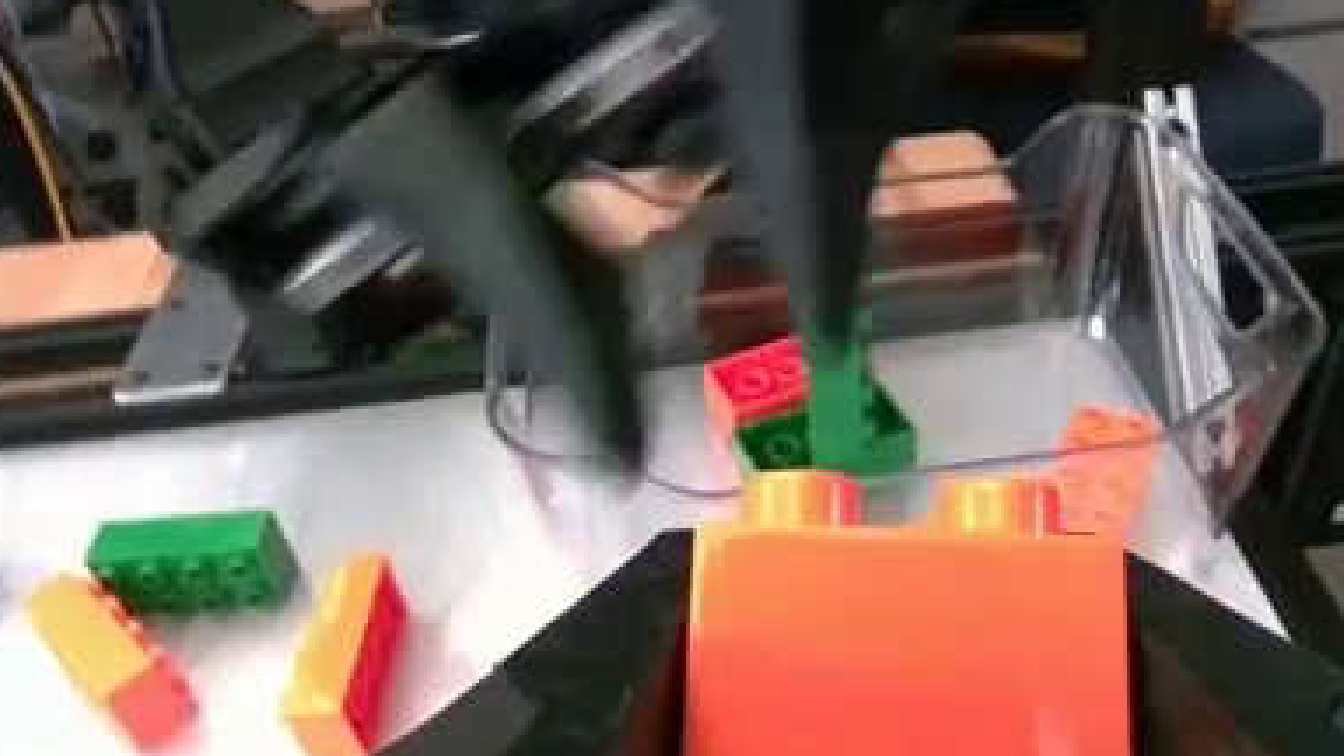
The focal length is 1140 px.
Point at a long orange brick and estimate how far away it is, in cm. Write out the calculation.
Location: (908, 656)
Opposite edges: (691, 629), (1125, 646)
Apparent size = √((1125 - 691)² + (646 - 629)²) = 434 px
Real size ≈ 3.2 cm
Depth = focal length × real size / apparent size = 1140 × 3.2 / 434 = 8.4 cm
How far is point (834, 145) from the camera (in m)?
0.170
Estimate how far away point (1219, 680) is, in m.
0.073
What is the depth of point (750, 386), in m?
0.467
